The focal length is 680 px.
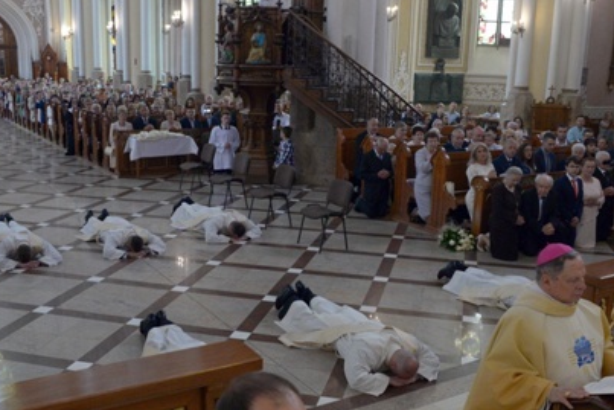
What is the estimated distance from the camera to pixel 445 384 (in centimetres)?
499

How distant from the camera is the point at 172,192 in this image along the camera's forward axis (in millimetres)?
12185

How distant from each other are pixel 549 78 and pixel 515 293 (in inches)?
421

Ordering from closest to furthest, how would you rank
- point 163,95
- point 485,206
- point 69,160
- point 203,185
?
1. point 485,206
2. point 203,185
3. point 69,160
4. point 163,95

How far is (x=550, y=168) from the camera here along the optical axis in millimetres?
10040

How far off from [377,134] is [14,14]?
28131mm

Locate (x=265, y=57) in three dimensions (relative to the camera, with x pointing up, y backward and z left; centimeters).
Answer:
(275, -1274, 77)

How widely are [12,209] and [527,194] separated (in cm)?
769

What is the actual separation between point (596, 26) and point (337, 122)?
774cm

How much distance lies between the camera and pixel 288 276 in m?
7.63

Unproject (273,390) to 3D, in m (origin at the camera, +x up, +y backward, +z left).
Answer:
(-0.42, -1.52, 0.08)

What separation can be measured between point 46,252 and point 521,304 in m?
6.32

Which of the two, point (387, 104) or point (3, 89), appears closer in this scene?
point (387, 104)

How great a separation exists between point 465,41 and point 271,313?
16.7 meters

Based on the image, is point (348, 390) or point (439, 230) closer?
point (348, 390)

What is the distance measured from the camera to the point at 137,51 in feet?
78.2

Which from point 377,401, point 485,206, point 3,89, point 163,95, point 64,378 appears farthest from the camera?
point 3,89

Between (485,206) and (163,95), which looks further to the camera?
(163,95)

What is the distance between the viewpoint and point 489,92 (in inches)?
839

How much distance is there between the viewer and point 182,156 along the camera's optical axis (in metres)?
14.3

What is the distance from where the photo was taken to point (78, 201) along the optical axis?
36.8 ft

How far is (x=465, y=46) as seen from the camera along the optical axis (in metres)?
21.1

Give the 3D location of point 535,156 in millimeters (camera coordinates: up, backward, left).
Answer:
(722, -10139, -3405)
